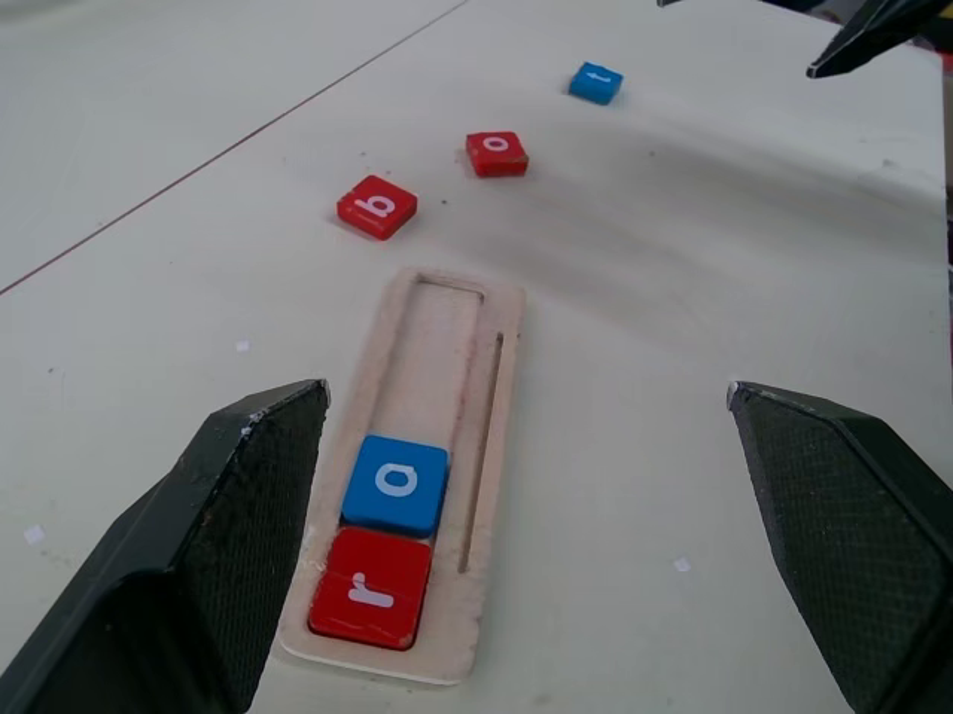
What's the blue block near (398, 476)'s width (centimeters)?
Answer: 3.1 cm
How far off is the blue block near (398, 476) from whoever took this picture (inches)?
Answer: 7.6 in
